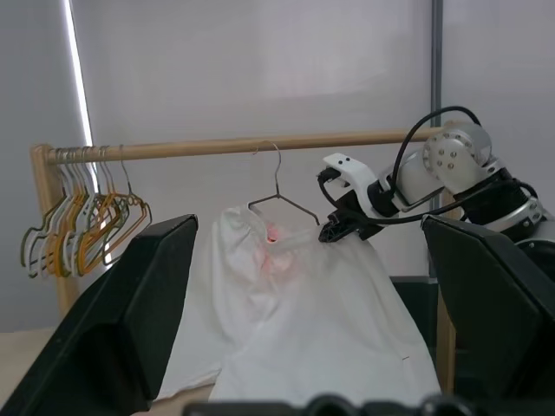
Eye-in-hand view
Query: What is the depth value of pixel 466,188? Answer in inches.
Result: 13.5 in
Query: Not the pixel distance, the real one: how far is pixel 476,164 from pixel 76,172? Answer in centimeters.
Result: 63.4 cm
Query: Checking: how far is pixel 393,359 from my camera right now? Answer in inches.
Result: 16.6 in
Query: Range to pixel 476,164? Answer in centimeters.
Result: 33.0 cm
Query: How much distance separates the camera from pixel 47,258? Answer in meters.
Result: 0.518 m
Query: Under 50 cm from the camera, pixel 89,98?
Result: nope
